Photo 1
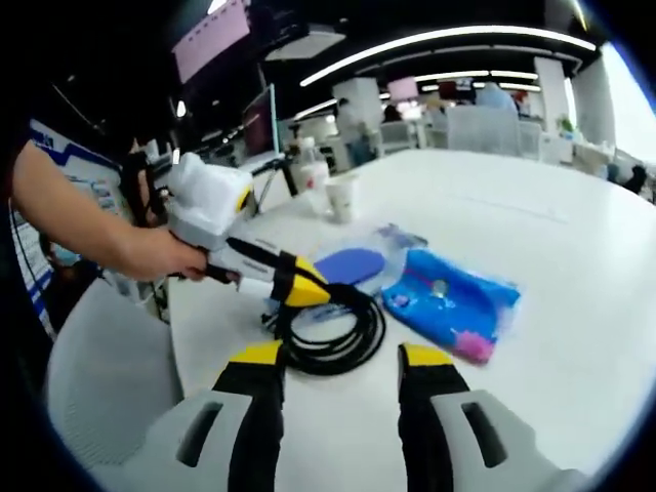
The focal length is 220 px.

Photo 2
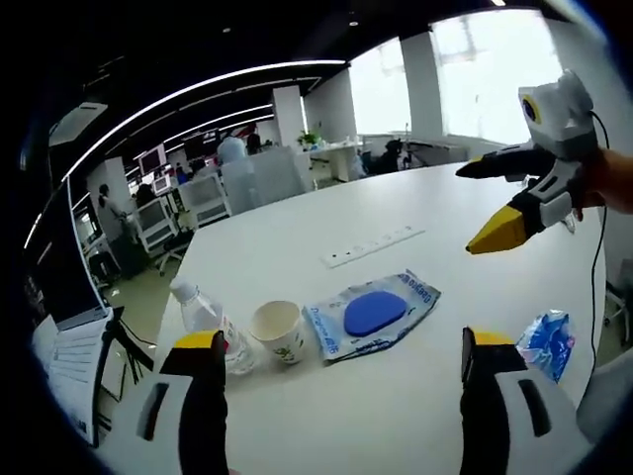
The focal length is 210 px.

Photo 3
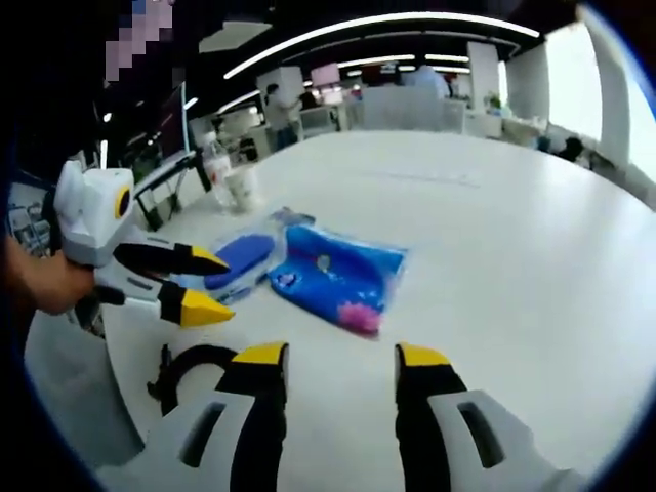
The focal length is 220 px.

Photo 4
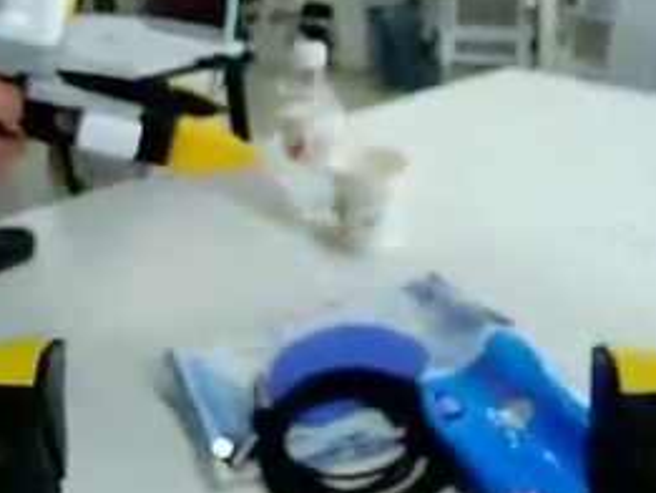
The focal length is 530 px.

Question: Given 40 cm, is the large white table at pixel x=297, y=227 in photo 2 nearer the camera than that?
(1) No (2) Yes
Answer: 1

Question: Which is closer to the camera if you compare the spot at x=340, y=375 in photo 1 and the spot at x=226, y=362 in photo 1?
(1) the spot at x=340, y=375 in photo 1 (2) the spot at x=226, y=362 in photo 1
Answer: 1

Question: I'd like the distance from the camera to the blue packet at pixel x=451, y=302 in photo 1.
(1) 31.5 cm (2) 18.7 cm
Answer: 2

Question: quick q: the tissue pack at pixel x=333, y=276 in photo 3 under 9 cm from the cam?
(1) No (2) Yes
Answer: 1

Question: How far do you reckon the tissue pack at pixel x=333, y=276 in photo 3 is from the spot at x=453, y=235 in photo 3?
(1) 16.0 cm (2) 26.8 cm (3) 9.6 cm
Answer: 1

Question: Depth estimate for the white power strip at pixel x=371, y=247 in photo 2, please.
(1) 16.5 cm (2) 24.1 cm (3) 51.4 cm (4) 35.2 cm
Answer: 3

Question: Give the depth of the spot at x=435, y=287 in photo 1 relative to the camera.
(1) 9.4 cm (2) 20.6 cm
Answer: 2

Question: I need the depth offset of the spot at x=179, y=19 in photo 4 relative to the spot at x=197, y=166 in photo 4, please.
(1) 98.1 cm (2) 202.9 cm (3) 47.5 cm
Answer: 3

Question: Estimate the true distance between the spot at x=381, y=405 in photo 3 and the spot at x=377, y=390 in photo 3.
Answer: 1.2 cm

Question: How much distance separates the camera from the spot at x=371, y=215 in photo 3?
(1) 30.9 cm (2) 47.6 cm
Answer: 1

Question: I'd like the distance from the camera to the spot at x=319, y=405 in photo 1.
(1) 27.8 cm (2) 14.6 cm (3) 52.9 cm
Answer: 2

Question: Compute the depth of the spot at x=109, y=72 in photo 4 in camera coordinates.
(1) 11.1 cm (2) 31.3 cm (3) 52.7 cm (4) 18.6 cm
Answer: 2

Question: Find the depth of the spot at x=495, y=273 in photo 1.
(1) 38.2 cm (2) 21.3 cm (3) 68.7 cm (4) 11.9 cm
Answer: 2

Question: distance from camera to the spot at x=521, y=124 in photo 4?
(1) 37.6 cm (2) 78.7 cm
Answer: 2

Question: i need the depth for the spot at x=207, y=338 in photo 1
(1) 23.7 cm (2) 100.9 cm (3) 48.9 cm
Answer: 1

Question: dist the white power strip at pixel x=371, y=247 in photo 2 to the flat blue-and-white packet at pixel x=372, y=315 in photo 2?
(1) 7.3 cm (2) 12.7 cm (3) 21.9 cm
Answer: 3

